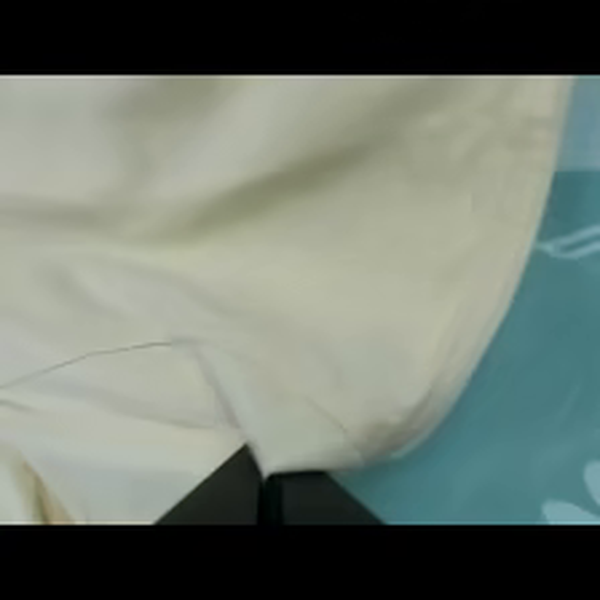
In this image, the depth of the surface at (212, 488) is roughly 15.0 centimetres.
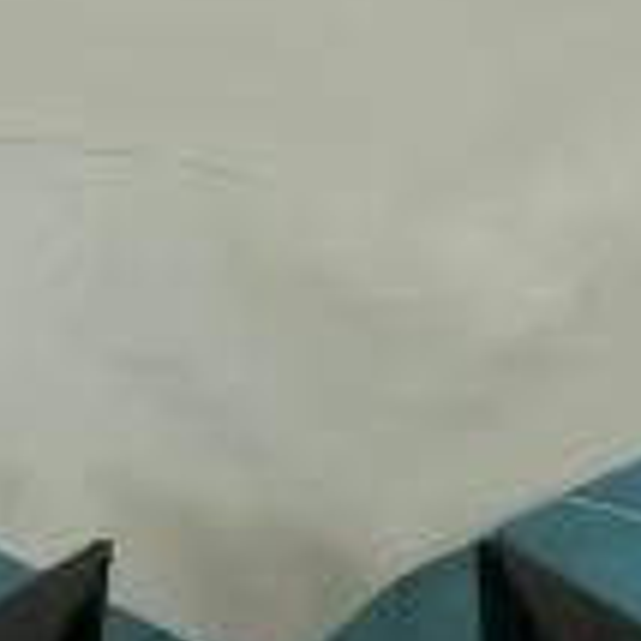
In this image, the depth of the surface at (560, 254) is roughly 21.7 centimetres.
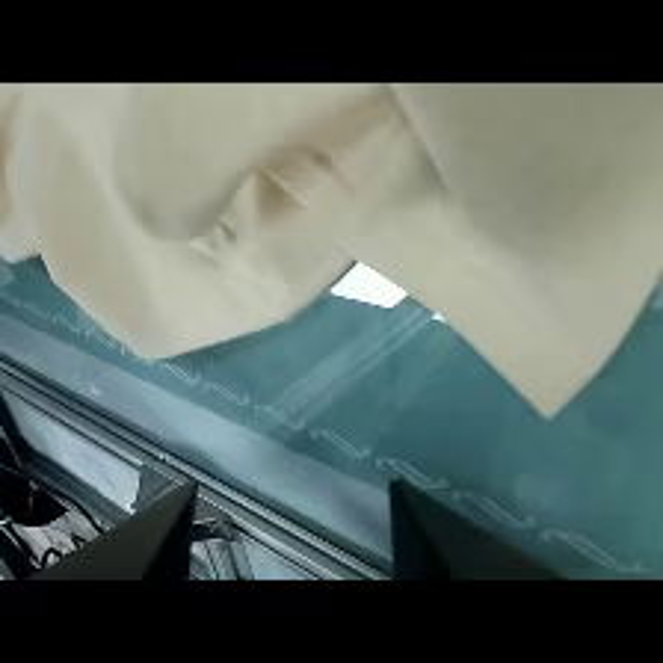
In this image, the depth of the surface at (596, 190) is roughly 16.2 centimetres.
